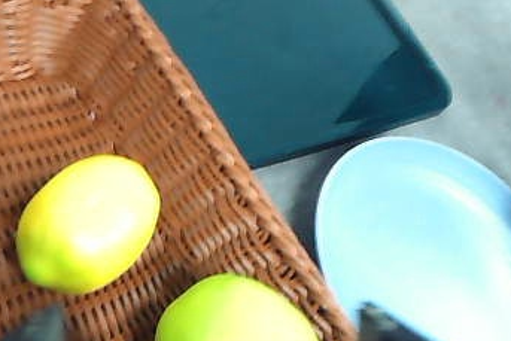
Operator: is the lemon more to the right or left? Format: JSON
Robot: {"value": "left"}
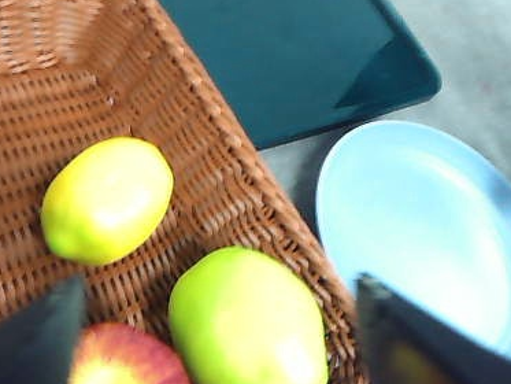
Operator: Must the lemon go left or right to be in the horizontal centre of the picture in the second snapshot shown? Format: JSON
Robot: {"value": "right"}
